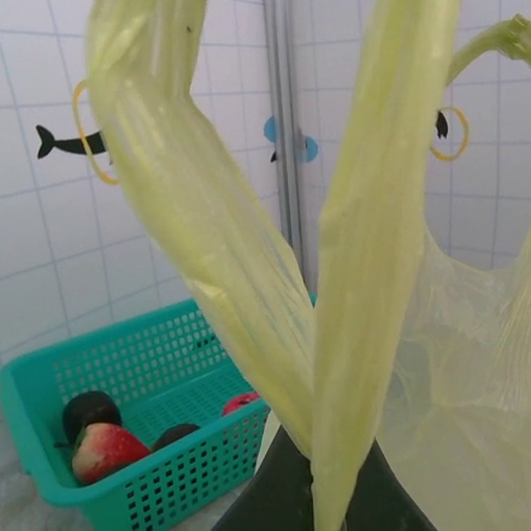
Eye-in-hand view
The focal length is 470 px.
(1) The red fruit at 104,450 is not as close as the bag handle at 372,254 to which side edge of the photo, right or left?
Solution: right
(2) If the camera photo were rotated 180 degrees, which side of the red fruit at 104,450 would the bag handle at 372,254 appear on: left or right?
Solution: left
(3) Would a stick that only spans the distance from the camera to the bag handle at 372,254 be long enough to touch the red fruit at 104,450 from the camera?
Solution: no
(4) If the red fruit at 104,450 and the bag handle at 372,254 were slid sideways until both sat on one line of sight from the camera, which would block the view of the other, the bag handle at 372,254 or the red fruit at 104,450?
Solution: the bag handle
